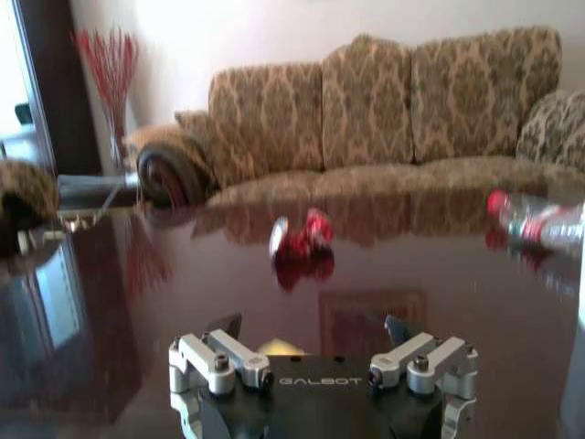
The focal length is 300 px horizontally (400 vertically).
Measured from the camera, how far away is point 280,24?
6.696 feet

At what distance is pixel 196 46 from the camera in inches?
85.20

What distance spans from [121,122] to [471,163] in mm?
2309

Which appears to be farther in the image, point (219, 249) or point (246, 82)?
point (246, 82)

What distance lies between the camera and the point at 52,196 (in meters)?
1.139

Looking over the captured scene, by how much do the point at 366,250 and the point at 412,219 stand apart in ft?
0.580

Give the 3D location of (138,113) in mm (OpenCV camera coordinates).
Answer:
(-1249, -654, 2346)

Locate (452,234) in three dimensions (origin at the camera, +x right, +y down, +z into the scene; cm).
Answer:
(28.9, 1.5, 54.7)

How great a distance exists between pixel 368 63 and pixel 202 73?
1.216 m

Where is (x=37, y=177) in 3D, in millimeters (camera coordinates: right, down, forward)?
(-938, -124, 1067)

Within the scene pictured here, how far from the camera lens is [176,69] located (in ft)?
7.288

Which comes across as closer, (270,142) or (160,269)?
(160,269)

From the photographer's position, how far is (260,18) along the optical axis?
2.056 m

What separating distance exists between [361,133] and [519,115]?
82.7 centimetres

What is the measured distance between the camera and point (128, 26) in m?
2.231

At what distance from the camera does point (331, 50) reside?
2018 mm

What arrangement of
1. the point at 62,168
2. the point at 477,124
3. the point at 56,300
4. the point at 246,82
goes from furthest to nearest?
the point at 62,168 → the point at 246,82 → the point at 477,124 → the point at 56,300

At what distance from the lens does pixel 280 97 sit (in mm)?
1824

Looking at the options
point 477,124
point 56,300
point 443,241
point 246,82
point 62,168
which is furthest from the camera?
point 62,168

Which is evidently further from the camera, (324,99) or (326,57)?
(326,57)

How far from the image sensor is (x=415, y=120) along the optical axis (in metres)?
1.689

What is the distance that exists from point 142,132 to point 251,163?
82.2 centimetres

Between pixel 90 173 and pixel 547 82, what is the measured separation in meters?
3.107
